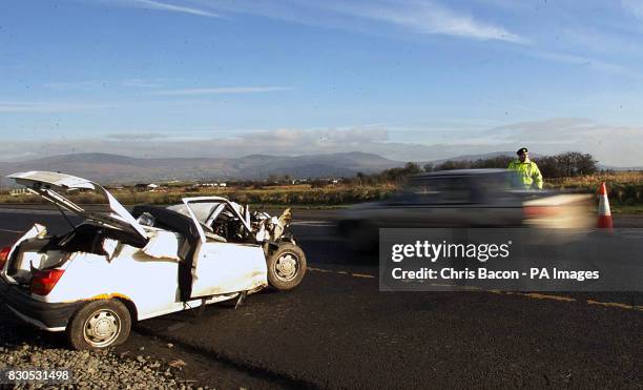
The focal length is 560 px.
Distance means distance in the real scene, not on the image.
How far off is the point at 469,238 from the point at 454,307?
2.33 meters

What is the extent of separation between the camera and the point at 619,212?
1817 cm

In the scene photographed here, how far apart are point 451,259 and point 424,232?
57 centimetres

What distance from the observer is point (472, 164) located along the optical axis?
2030 centimetres

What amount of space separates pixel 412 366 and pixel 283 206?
87.0 ft

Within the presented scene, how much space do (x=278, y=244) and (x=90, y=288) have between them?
277 centimetres

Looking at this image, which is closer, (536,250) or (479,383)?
(479,383)

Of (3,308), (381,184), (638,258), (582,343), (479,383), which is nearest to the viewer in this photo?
(479,383)

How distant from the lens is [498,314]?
6.07 meters

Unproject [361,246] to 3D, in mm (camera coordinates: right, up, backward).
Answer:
(720, -916, -10008)

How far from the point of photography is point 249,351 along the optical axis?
530 cm

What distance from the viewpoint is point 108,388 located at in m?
4.35

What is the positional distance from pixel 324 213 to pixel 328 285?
1371cm

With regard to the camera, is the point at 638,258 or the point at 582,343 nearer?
the point at 582,343

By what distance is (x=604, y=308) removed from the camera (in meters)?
6.12

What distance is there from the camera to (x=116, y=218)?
5582mm

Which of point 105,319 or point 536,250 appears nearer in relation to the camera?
point 105,319

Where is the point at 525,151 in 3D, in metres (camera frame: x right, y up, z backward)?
(4.32, 0.91, -11.89)

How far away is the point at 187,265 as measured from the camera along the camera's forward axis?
607cm

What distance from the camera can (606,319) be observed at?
18.9 ft

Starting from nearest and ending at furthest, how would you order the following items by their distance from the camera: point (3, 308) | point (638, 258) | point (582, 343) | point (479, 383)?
1. point (479, 383)
2. point (582, 343)
3. point (3, 308)
4. point (638, 258)

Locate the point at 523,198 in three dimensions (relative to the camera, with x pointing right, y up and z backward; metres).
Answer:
(3.03, -0.05, -8.44)

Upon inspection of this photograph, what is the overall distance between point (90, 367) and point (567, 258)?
284 inches
